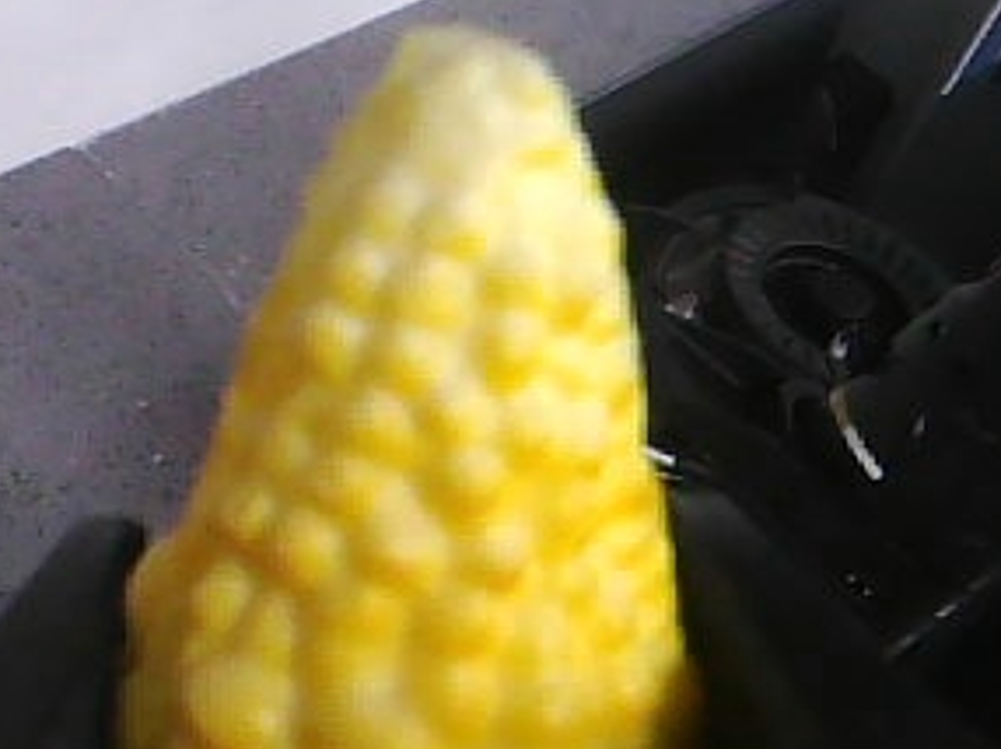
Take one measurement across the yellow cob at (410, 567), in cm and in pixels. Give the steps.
Real size ≈ 3.2 cm
Edges: (143, 561), (668, 574)
Apparent size = √((668 - 143)² + (574 - 561)²) = 525 px
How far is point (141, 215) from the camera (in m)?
0.737
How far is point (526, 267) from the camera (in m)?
0.096
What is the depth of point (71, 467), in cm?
63.6
